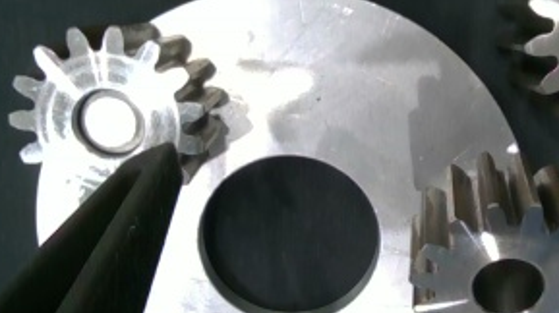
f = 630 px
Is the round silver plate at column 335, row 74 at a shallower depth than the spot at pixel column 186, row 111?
No.
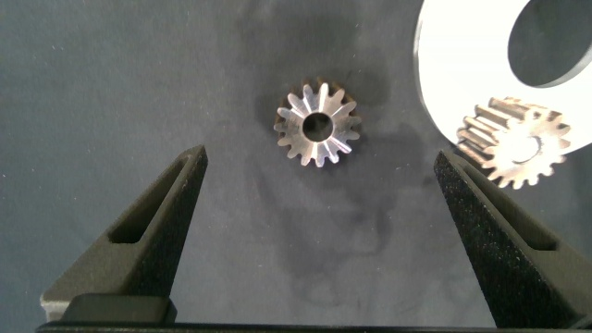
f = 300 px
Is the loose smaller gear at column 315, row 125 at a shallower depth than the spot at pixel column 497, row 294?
No.
